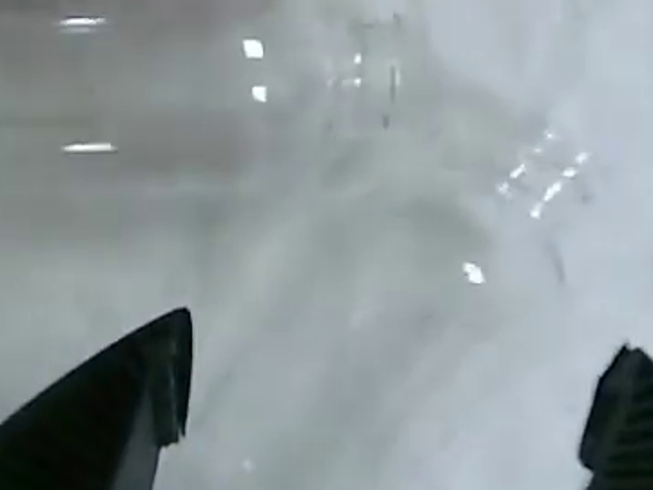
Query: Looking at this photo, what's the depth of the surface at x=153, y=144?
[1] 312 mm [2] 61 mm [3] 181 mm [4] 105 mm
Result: 3
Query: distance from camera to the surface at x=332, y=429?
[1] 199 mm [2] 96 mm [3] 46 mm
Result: 1
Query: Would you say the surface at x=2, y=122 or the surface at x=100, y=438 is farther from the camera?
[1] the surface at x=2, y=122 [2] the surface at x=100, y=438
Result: 1
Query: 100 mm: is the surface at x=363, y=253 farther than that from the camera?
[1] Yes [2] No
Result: 1
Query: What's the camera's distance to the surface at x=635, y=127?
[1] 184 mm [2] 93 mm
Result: 1
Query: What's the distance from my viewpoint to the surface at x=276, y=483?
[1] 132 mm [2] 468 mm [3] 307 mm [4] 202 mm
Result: 4
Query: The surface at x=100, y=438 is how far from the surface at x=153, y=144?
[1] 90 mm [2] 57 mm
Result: 1
